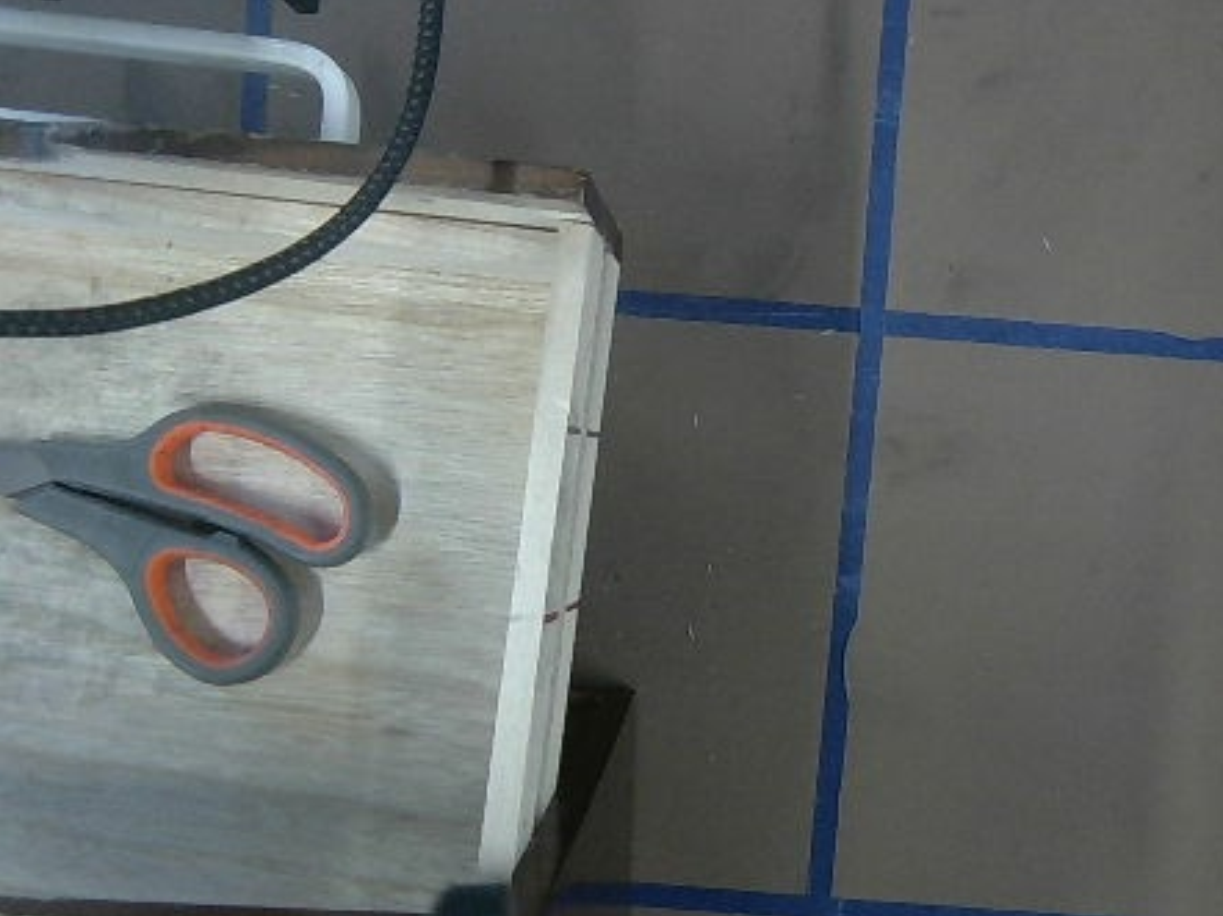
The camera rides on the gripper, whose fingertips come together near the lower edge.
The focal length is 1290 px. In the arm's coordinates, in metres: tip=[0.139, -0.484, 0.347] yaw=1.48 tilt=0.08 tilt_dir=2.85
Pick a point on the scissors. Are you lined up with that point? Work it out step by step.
Scissors: pixel (134, 499)
Going straight down, the gripper lands at: (825, 558)
Offset right in the image ≈ -0.210 m
Offset up in the image ≈ 0.038 m
Image right, in the arm's axes = (cos(yaw), sin(yaw)) = (cos(1.48), sin(1.48)) = (0.091, 0.996)
Image up, in the arm's axes = (-sin(yaw), cos(yaw)) = (-0.996, 0.091)
Move = offset right · image right + offset up · image up = -0.210 · (0.091, 0.996) + 0.038 · (-0.996, 0.091) = (-0.057, -0.206) m
Target = tip + move = (0.139, -0.484) + (-0.057, -0.206) = (0.082, -0.690) m
Distance to move = √((-0.057)² + (-0.206)²) = 0.214 m
Lined up (within 0.02 m)? 0.214 ≥ 0.02, so no
